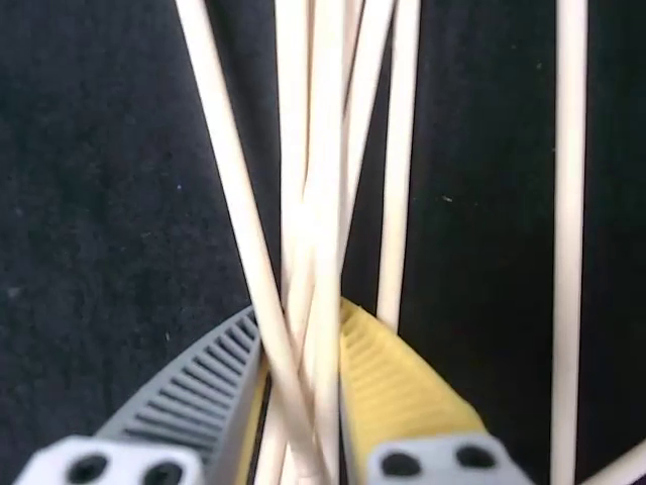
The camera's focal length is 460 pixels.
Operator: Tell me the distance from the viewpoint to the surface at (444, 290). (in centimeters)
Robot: 13.4
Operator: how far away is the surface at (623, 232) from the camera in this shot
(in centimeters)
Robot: 12.5
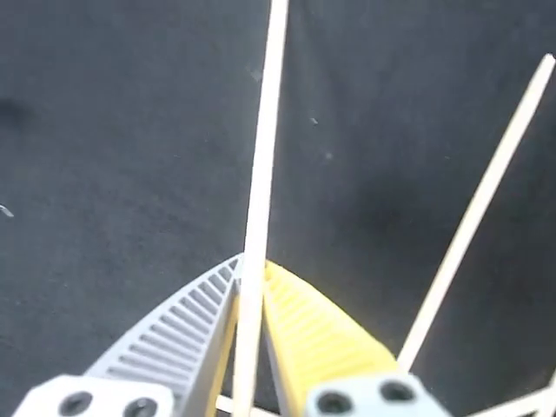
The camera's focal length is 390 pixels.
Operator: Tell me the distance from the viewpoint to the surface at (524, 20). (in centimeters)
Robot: 17.6
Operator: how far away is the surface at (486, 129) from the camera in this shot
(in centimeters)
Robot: 18.1
